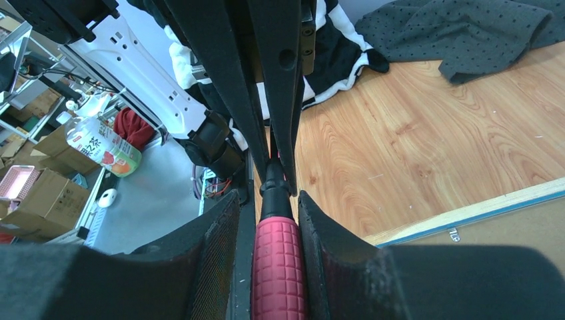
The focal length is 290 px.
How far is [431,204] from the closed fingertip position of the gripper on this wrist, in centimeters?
29.7

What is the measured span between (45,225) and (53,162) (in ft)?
2.93

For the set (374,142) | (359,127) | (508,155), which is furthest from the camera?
(359,127)

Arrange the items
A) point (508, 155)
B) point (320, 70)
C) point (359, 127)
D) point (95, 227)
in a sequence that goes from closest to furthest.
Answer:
point (508, 155), point (359, 127), point (320, 70), point (95, 227)

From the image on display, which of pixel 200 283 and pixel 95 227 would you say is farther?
pixel 95 227

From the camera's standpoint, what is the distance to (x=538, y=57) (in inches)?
16.39

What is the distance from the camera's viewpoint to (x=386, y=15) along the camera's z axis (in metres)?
0.61

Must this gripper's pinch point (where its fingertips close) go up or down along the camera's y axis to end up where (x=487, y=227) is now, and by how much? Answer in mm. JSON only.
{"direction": "down", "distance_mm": 56}

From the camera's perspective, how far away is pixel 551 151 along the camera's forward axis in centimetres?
33.3

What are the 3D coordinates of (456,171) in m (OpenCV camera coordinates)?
(0.233, 0.017, 0.374)

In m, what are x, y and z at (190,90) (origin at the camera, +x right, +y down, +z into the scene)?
(-0.195, -0.150, 0.629)

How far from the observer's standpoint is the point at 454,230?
1.063ft

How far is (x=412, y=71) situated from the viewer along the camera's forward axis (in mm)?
526

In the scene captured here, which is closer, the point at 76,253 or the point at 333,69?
the point at 76,253

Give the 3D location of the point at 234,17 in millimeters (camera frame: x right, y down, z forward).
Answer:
(-19, -61, 123)

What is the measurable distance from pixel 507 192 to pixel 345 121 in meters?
0.27

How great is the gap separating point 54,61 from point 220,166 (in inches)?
21.35

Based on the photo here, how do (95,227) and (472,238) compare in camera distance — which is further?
(95,227)

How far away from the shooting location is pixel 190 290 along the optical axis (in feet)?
0.22

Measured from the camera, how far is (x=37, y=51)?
694mm

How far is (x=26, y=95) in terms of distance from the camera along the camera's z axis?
716mm

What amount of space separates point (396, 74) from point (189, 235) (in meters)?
0.55

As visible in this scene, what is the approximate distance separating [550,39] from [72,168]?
12.536 ft

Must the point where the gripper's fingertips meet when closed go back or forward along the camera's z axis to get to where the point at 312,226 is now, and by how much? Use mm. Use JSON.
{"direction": "back", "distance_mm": 54}

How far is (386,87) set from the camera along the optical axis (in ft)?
1.75

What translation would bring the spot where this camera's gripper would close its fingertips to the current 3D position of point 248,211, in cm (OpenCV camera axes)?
(-4.9, 7.4, 36.5)

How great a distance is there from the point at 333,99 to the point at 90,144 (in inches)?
24.52
